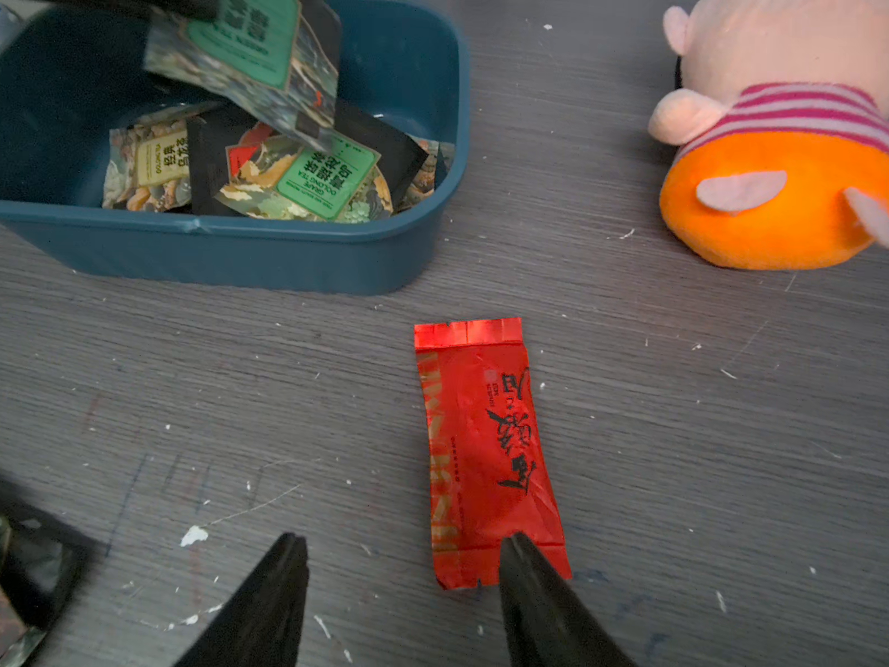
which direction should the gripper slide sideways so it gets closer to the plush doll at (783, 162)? right
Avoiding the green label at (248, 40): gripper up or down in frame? down
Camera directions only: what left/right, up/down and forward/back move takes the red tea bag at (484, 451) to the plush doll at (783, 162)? 136 mm right, 119 mm up, 7 mm forward
